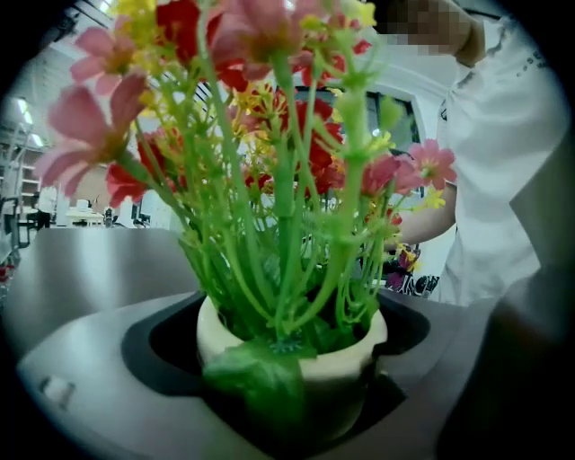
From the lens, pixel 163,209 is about 7 feet away.
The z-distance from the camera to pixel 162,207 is 7 feet.
